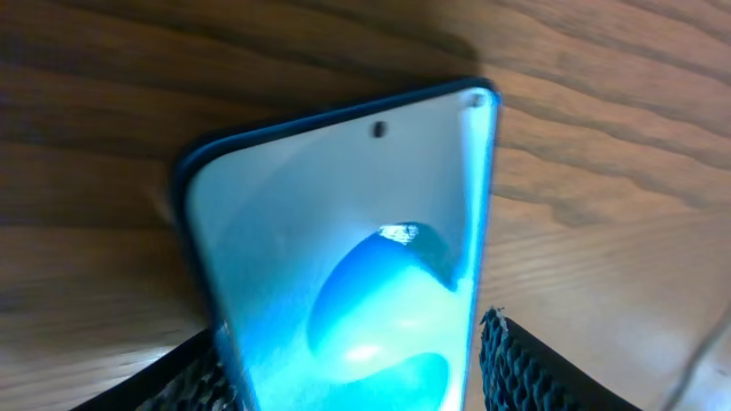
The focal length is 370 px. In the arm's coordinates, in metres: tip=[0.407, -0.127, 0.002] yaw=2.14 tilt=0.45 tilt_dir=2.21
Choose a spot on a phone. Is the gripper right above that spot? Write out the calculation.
Phone: at (331, 200)
Spot straight below the gripper: (365, 337)
Offset right in the image ~ -0.007 m
Offset up in the image ~ 0.040 m
Image right, in the arm's axes = (cos(yaw), sin(yaw)) = (cos(2.14), sin(2.14)) = (-0.539, 0.842)
Image up, in the arm's axes = (-sin(yaw), cos(yaw)) = (-0.842, -0.539)
Move = offset right * image right + offset up * image up = -0.007 * (-0.539, 0.842) + 0.040 * (-0.842, -0.539) = (-0.030, -0.027) m
New position = tip + move = (0.407, -0.127) + (-0.030, -0.027) = (0.377, -0.154) m
Distance to move = sqrt((-0.030)**2 + (-0.027)**2) = 0.040 m
Lined up (within 0.02 m)? 0.040 >= 0.02, so no
